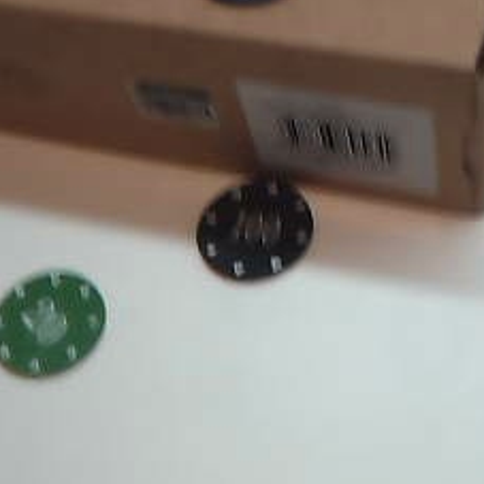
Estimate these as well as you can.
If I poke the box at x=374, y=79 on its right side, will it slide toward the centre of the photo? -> yes
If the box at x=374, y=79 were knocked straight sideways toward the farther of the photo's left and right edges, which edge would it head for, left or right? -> left
